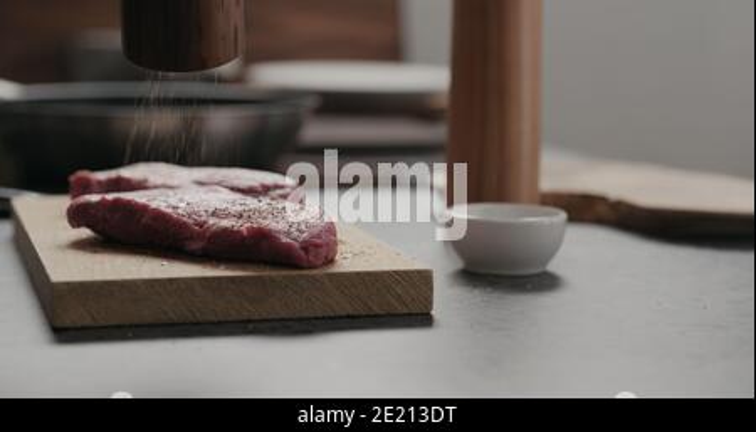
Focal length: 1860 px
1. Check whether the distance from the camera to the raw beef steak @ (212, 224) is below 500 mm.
Nope.
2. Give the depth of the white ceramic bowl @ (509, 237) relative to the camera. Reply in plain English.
It's about 1290 mm away.
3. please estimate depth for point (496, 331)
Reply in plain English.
1135 mm, roughly.
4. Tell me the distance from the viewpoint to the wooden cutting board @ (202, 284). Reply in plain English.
The wooden cutting board @ (202, 284) sits about 1146 mm away.
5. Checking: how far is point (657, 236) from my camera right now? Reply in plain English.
Roughly 1498 mm from the viewpoint.
